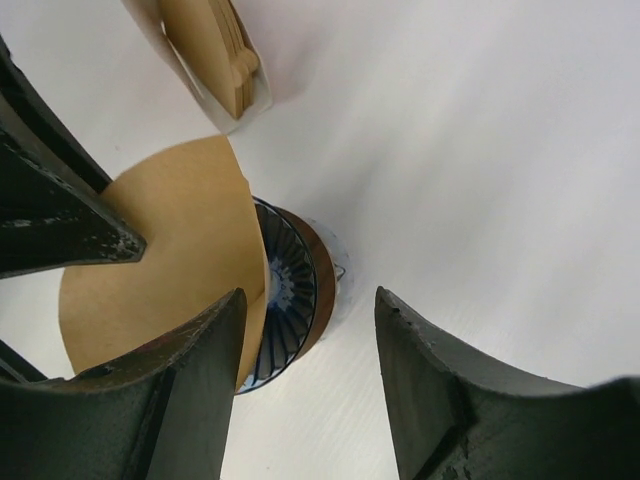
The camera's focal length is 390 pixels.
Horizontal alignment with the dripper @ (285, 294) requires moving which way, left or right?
left
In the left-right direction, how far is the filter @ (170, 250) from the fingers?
left by 2.4 inches
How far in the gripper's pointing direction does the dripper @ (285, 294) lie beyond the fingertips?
1.0 inches
